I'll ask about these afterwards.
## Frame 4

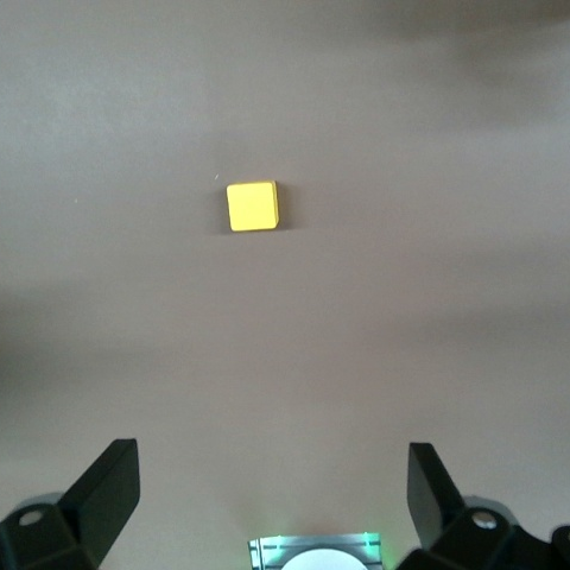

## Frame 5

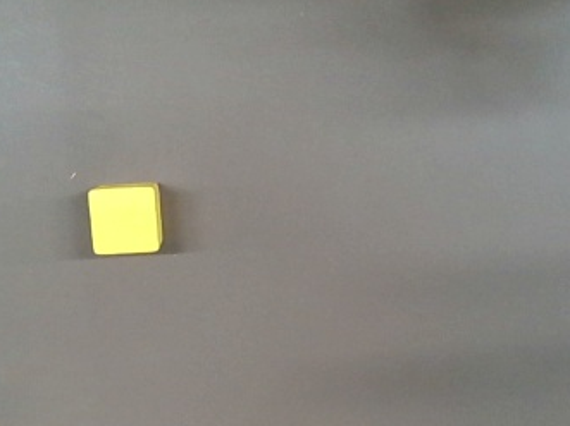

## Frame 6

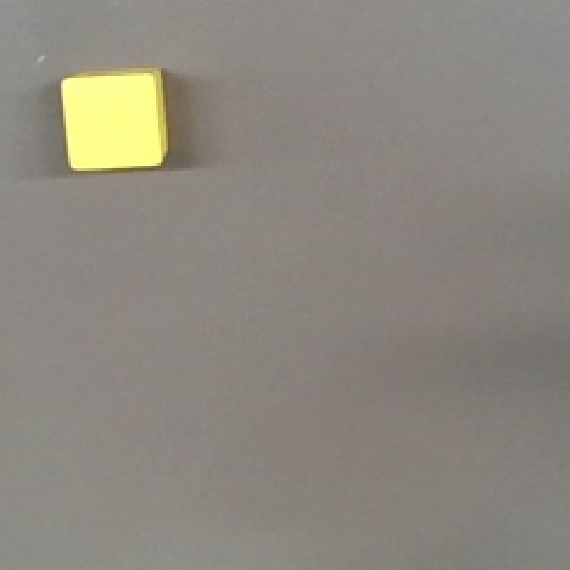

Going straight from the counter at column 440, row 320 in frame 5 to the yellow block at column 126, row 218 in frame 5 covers 281 millimetres.
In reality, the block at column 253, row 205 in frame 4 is 54 millimetres wide.
